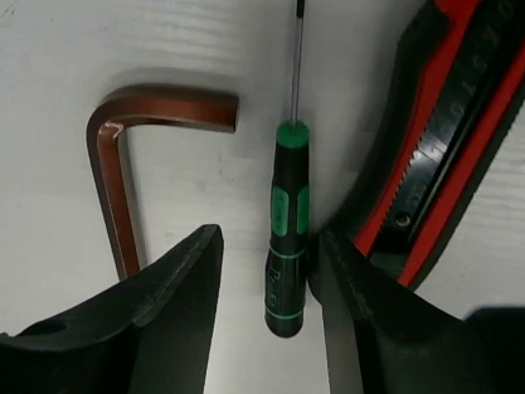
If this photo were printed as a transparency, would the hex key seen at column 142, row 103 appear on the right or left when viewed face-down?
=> Right
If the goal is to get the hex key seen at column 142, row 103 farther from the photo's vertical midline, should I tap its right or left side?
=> Right
